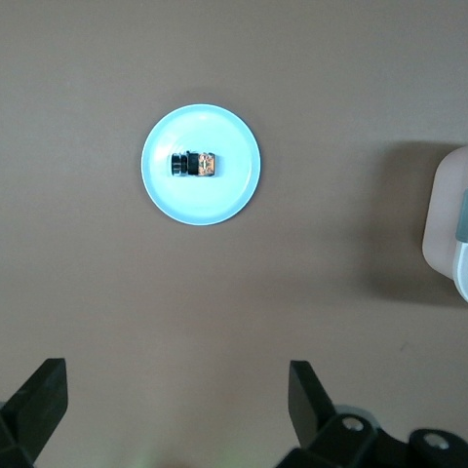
the orange switch located at <193, 165> ahead of fingertips along the gripper's axis:
43 cm
hand-cam up/down offset from the gripper axis to the orange switch located at <193, 165>:
14 cm up
